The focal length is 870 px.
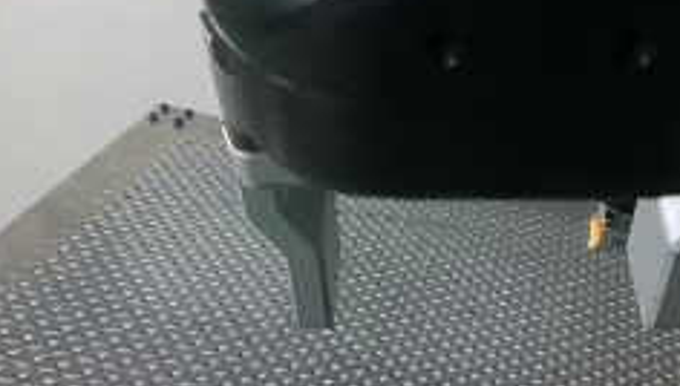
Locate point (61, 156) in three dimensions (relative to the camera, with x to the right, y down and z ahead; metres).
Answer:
(-0.536, -0.067, 1.776)

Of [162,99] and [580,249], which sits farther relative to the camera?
[162,99]

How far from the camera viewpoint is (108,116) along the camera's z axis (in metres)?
1.69

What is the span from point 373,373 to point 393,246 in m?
0.19

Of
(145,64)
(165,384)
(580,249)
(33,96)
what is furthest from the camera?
(33,96)

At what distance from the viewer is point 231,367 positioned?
685 mm

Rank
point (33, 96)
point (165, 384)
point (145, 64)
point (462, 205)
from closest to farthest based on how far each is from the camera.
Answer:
point (165, 384) → point (462, 205) → point (145, 64) → point (33, 96)

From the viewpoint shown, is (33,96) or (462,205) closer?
(462,205)

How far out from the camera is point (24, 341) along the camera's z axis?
2.273 ft

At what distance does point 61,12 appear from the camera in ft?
5.30

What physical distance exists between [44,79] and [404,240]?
1056mm

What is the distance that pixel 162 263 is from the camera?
0.80 meters

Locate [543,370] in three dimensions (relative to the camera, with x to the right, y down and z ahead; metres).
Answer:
(0.168, 0.147, 0.707)

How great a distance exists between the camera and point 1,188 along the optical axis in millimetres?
1867

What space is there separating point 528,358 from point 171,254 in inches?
13.18

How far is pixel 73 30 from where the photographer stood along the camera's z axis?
1.63 metres

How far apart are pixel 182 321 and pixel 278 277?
0.336 ft

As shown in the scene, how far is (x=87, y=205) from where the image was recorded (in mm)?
877

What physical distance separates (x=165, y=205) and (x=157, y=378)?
0.851 feet

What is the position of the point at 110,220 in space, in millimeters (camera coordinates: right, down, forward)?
(-216, 27, 856)

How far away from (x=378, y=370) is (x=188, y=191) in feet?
1.06

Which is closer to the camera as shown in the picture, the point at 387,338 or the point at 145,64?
the point at 387,338

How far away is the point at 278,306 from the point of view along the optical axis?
75.7 centimetres
